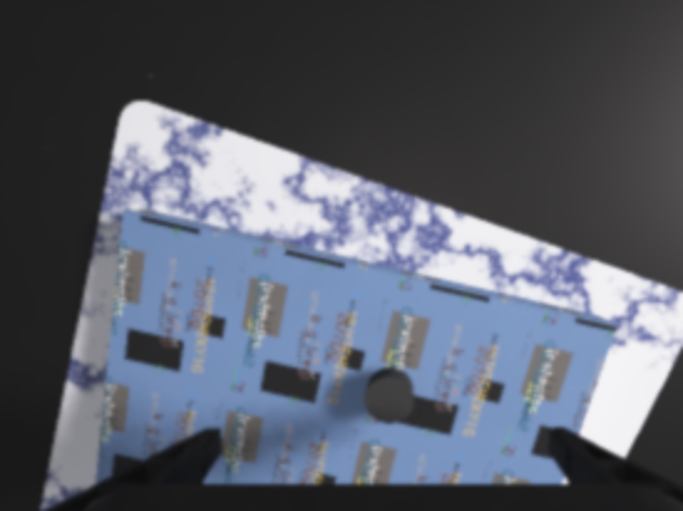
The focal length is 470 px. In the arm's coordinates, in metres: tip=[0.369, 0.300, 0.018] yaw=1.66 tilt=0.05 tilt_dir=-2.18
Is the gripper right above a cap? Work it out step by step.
Cap: pixel (388, 395)
Spot straight below the gripper: (388, 391)
Gap right in the image ≈ 0.000 m
Gap up in the image ≈ -0.002 m
Image right, in the arm's axes = (cos(yaw), sin(yaw)) = (cos(1.66), sin(1.66)) = (-0.089, 0.996)
Image up, in the arm's axes = (-sin(yaw), cos(yaw)) = (-0.996, -0.089)
Move = gap right · image right + gap up · image up = 0.000 · (-0.089, 0.996) + (-0.002) · (-0.996, -0.089) = (0.002, 0.000) m
Goal = tip + move = (0.369, 0.300) + (0.002, 0.000) = (0.371, 0.300) m
Length of the move = √(0.002² + 0.000²) = 0.002 m
Lined up (within 0.02 m)? 0.002 < 0.02, so yes
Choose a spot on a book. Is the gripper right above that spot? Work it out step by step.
Book: pixel (316, 355)
Spot straight below the gripper: (388, 391)
Gap right in the image ≈ -0.032 m
Gap up in the image ≈ 0.011 m
Image right, in the arm's axes = (cos(yaw), sin(yaw)) = (cos(1.66), sin(1.66)) = (-0.089, 0.996)
Image up, in the arm's axes = (-sin(yaw), cos(yaw)) = (-0.996, -0.089)
Move = gap right · image right + gap up · image up = -0.032 · (-0.089, 0.996) + 0.011 · (-0.996, -0.089) = (-0.008, -0.033) m
Goal = tip + move = (0.369, 0.300) + (-0.008, -0.033) = (0.361, 0.267) m
Length of the move = √((-0.008)² + (-0.033)²) = 0.034 m
Lined up (within 0.02 m)? 0.034 ≥ 0.02, so no
